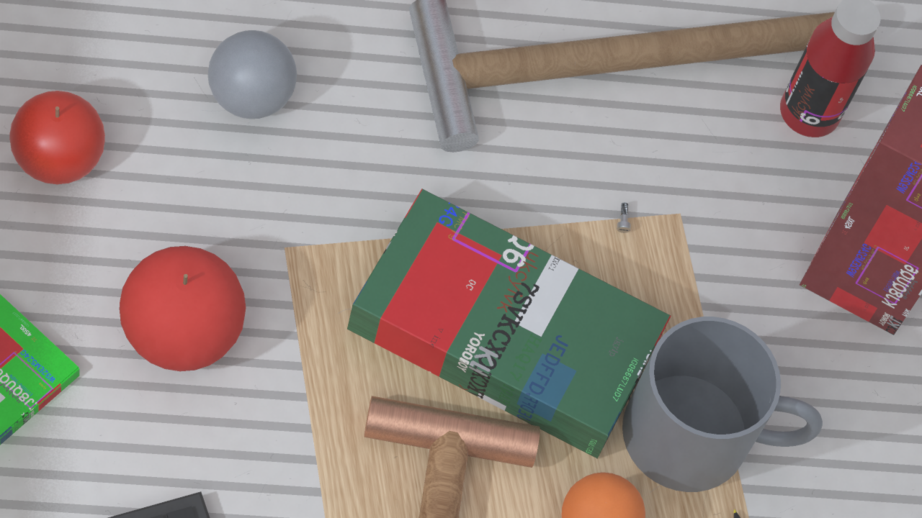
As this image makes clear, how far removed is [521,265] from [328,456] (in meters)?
0.178

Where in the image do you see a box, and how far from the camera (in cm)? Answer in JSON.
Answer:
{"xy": [508, 322], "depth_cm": 168.9}

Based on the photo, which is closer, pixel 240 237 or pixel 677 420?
pixel 677 420

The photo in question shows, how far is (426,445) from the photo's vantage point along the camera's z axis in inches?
65.73

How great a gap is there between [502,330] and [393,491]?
0.410ft

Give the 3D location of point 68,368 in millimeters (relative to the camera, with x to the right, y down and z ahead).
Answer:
(-250, 70, 1662)

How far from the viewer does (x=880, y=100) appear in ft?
6.078

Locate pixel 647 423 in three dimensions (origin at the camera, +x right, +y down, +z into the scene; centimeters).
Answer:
(11.8, 10.4, 165.2)

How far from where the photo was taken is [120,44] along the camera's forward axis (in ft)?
5.871

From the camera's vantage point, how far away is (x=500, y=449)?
5.468 feet

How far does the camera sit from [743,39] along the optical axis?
183.1 cm

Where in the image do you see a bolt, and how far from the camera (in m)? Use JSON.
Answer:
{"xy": [624, 221], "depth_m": 1.769}

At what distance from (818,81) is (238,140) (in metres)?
0.396

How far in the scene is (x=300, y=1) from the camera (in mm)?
1825

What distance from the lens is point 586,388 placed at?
5.497 feet

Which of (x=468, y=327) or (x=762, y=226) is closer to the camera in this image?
(x=468, y=327)

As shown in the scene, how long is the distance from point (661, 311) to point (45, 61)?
1.485 feet

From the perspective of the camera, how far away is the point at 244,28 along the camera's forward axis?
5.933 ft
